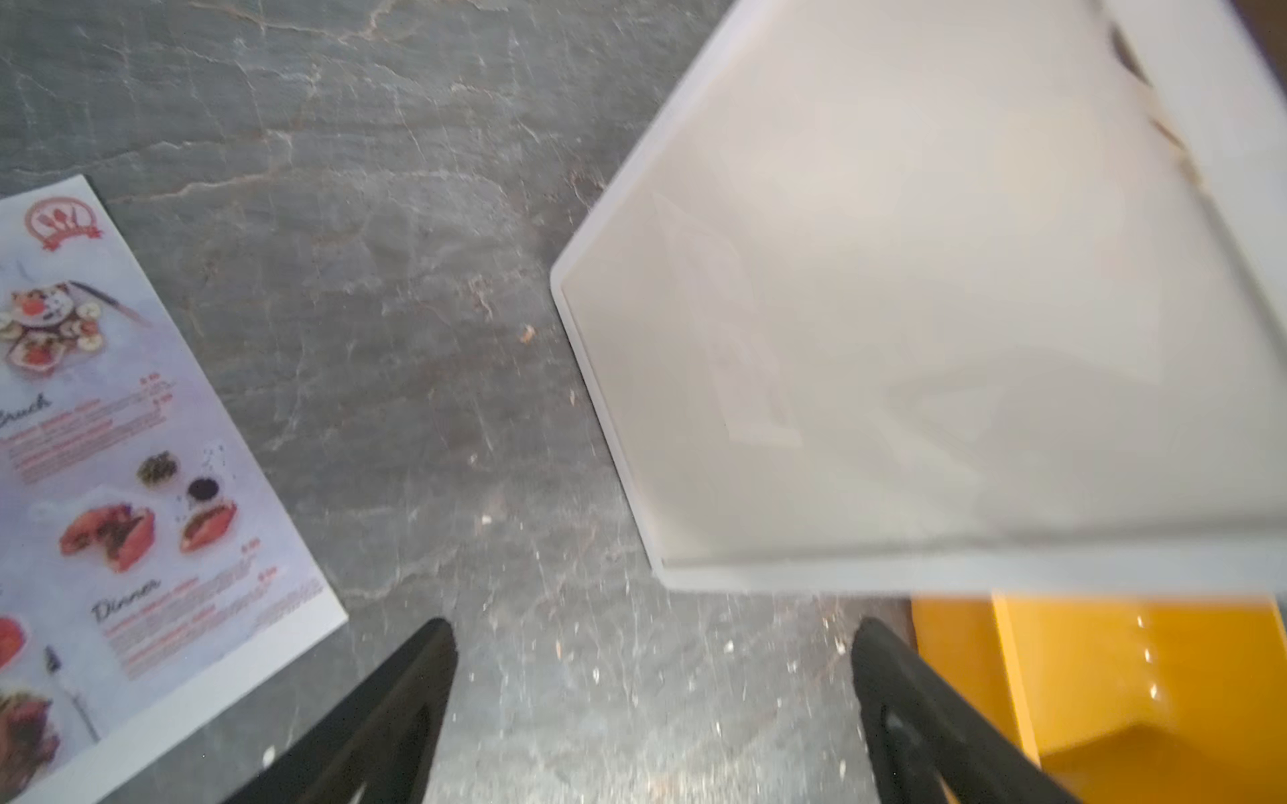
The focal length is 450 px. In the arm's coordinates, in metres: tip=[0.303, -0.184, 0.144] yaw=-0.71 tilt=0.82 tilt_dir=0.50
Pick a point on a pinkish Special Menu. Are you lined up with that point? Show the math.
Pinkish Special Menu: at (167, 593)
Going straight down, the gripper lands at: (550, 581)
Error right in the picture ≈ -0.145 m
Error up in the picture ≈ 0.001 m
Picture right, in the arm's axes = (cos(yaw), sin(yaw)) = (cos(-0.71), sin(-0.71)) = (0.758, -0.652)
Picture up, in the arm's axes = (-sin(yaw), cos(yaw)) = (0.652, 0.758)
Move = error right × picture right + error up × picture up = -0.145 × (0.758, -0.652) + 0.001 × (0.652, 0.758) = (-0.109, 0.095) m
Target = tip + move = (0.303, -0.184) + (-0.109, 0.095) = (0.194, -0.089) m
Distance to move = √((-0.109)² + 0.095²) = 0.145 m
Lined up (within 0.02 m)? 0.145 ≥ 0.02, so no
